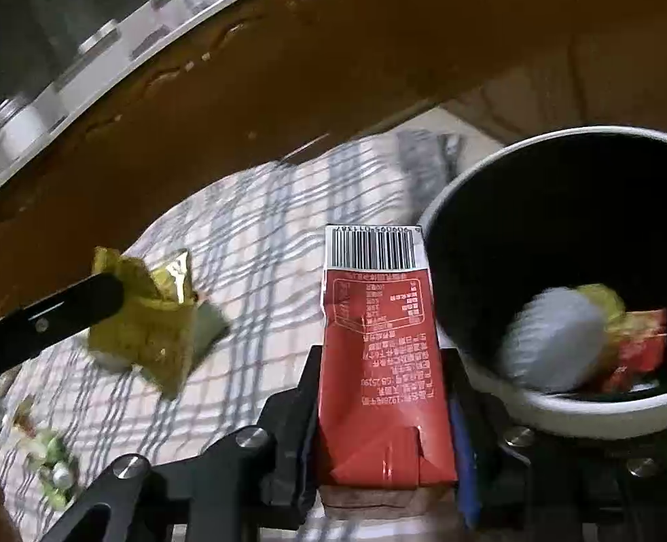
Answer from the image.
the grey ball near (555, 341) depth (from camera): 245 mm
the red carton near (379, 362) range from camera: 102 mm
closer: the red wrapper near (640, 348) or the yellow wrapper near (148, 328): The yellow wrapper
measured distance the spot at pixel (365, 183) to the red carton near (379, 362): 288 mm
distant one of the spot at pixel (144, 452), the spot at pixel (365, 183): The spot at pixel (365, 183)
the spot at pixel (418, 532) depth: 141 mm
